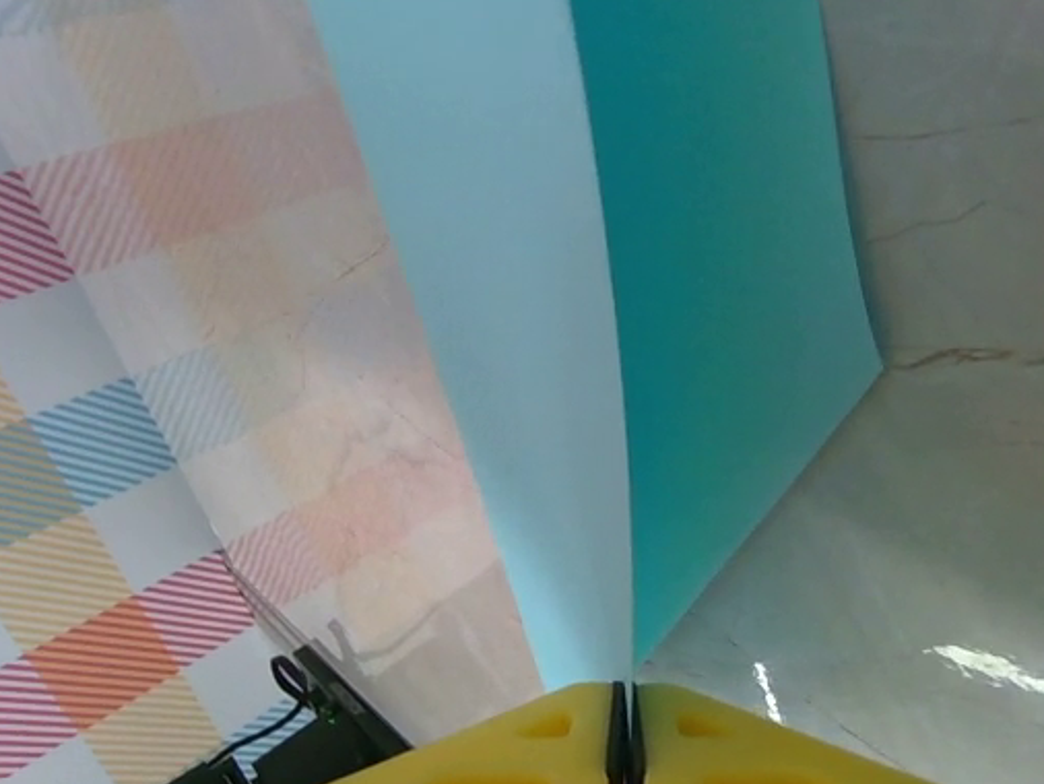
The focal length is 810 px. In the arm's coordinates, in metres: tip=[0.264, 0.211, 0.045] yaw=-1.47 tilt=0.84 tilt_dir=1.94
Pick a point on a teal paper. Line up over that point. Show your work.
Teal paper: at (741, 322)
Spot straight below the gripper: (818, 556)
Error right in the image ~ -0.008 m
Error up in the image ~ 0.039 m
Image right, in the arm's axes = (cos(yaw), sin(yaw)) = (cos(-1.47), sin(-1.47)) = (0.101, -0.995)
Image up, in the arm's axes = (-sin(yaw), cos(yaw)) = (0.995, 0.101)
Move = error right * image right + error up * image up = -0.008 * (0.101, -0.995) + 0.039 * (0.995, 0.101) = (0.038, 0.012) m
New position = tip + move = (0.264, 0.211) + (0.038, 0.012) = (0.302, 0.223) m
Length of the move = sqrt(0.038**2 + 0.012**2) = 0.040 m
Lined up already (within 0.02 m)? 0.040 >= 0.02, so no
